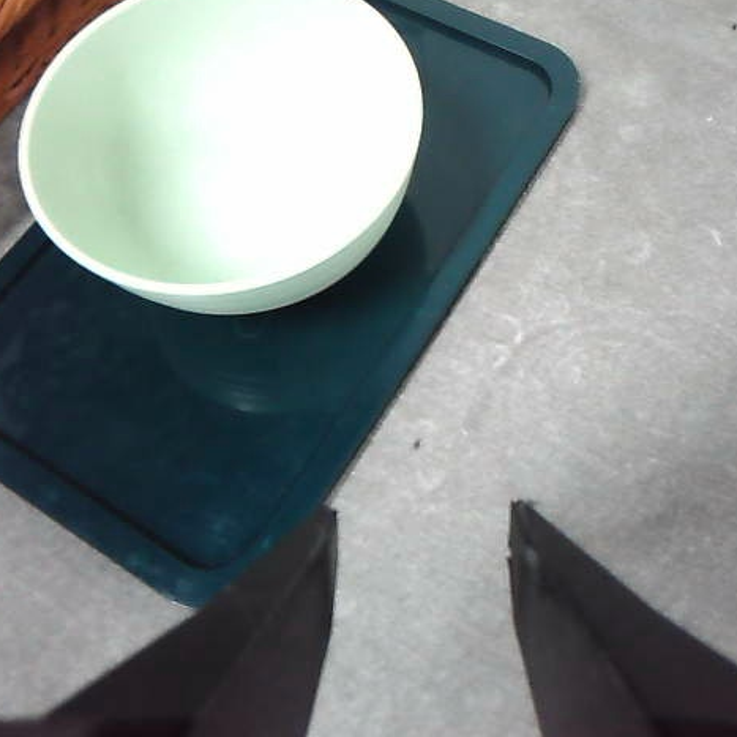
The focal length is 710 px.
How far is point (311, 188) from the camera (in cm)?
28.9
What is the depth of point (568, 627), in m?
0.087
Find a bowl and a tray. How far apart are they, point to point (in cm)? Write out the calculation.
Bowl: at (220, 138), depth ≈ 29.6 cm
Tray: at (177, 436), depth ≈ 25.9 cm
Gap in the image plane ≈ 11.9 cm
Depth gap = 29.6 - 25.9 = 3.7 cm
Straight-line distance = √(gap in the image plane² + depth gap²) = √(11.9² + 3.7²) = 12.5 cm
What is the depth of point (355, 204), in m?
0.277
